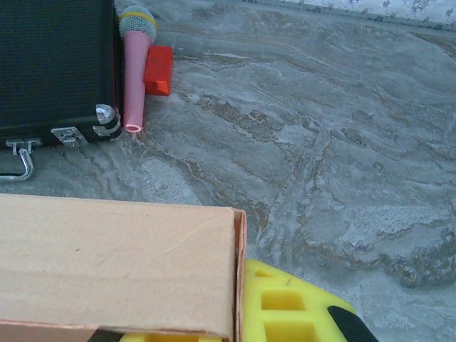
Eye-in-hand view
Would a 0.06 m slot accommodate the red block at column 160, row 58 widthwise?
Yes.
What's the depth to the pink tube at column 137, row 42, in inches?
14.3
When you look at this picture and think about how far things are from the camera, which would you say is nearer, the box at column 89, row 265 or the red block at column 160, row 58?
box
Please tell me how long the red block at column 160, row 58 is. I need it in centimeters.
6.6
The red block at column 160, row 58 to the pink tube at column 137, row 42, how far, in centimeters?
3.7
